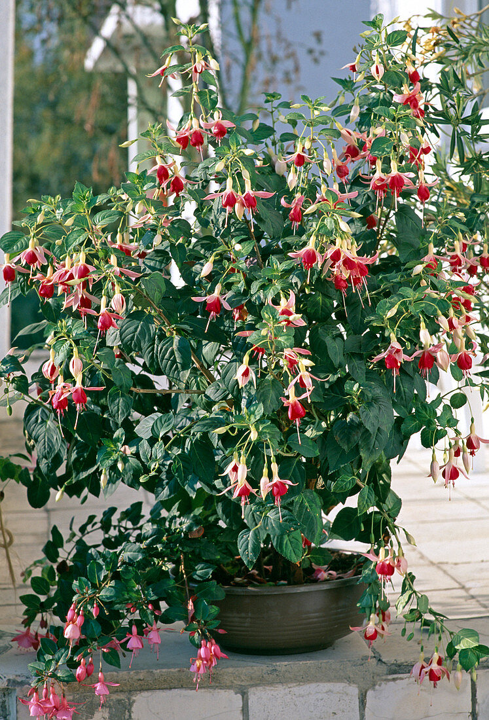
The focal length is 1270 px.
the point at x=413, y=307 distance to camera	8 ft
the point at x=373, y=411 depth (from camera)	8 ft
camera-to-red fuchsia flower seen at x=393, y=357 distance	8 ft
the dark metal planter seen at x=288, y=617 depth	9 ft
